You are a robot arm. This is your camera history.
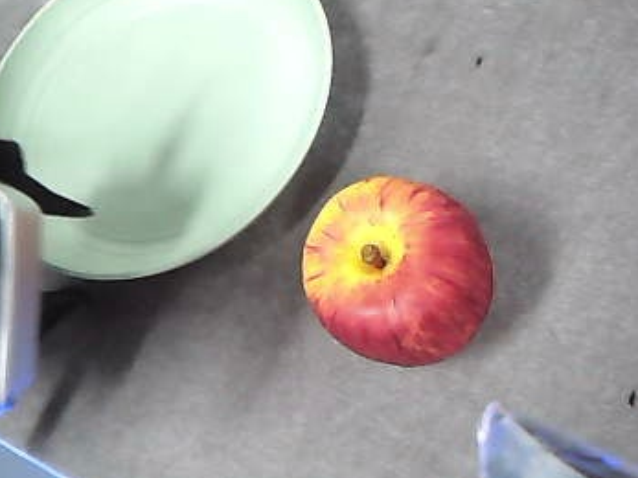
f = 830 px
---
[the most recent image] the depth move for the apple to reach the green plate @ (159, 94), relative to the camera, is farther
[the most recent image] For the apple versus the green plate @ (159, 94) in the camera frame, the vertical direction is down.
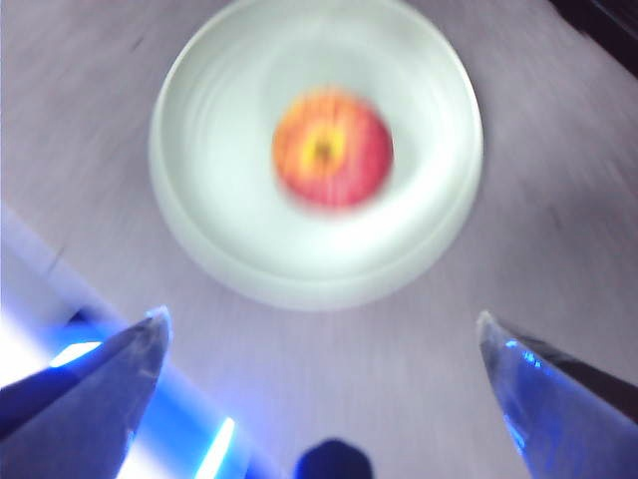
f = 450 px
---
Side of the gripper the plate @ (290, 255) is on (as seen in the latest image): left
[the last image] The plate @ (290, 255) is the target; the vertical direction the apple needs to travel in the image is down.
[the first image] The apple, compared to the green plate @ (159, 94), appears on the right side in the image.
